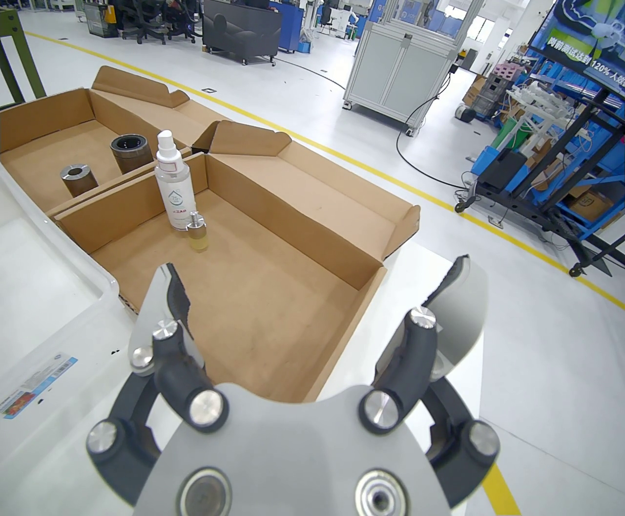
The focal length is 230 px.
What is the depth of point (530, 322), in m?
1.19
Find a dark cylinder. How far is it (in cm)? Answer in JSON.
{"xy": [130, 153], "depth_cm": 33.7}
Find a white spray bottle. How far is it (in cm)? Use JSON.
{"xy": [174, 189], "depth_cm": 29.7}
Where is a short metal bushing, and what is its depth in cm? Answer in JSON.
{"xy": [76, 179], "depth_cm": 30.9}
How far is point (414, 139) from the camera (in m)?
2.47
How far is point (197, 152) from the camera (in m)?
0.38
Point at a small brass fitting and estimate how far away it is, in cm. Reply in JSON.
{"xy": [197, 236], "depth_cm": 31.3}
